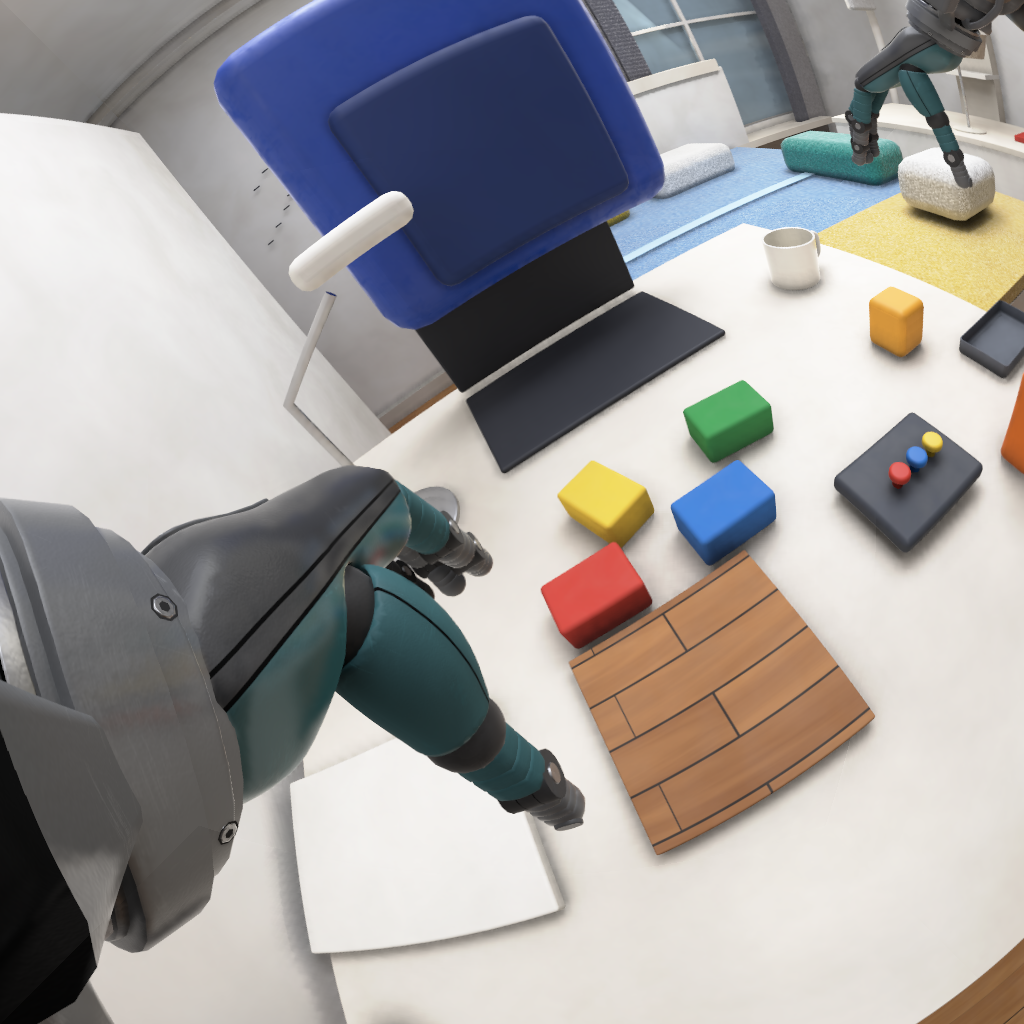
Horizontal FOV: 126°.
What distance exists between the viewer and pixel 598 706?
0.418 metres

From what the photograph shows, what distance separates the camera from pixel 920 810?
0.218m

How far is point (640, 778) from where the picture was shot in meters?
0.354

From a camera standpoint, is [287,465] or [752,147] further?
[752,147]

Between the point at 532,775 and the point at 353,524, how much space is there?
8.1cm

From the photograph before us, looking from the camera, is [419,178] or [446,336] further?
[446,336]

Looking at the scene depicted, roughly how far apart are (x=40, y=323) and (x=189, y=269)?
0.780 meters

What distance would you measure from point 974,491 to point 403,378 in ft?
9.074

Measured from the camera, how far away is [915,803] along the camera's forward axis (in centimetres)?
22.4

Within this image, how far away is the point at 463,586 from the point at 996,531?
0.541 meters

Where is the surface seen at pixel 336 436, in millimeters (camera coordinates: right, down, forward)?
(-631, -271, 1572)

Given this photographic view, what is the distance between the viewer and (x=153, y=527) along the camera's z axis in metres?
0.586

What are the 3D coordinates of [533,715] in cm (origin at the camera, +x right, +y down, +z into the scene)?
(2.3, 21.8, 46.5)

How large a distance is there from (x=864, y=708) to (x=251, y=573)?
17.12 inches

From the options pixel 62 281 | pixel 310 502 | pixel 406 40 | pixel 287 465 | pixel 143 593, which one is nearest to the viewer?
pixel 143 593

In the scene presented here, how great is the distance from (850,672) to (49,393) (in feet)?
3.589

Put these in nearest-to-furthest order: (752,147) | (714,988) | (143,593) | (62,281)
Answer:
(143,593) → (714,988) → (62,281) → (752,147)

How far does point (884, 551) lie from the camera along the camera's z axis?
14.53 inches

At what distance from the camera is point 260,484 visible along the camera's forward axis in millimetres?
960

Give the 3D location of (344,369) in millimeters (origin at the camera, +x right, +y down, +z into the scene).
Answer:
(-997, -848, 2550)

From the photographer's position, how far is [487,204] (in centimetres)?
59.6

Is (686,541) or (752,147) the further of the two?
(752,147)

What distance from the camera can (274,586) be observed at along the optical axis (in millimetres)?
64
